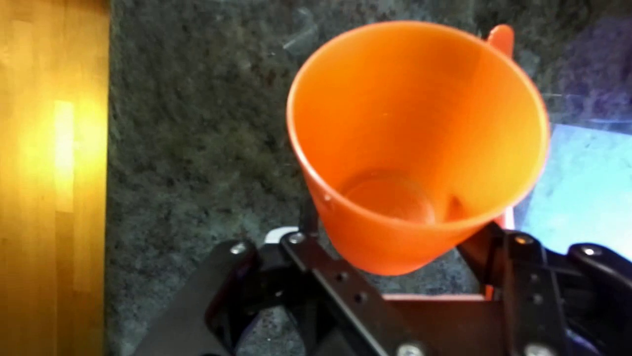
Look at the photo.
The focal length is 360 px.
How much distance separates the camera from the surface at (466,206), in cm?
about 14.3 cm
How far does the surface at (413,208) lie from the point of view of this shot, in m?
about 0.177 m
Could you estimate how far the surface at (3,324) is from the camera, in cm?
about 124.3 cm
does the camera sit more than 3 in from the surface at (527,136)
yes
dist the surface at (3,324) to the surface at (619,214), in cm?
about 169.2 cm
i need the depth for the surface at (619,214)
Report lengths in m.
about 0.208 m
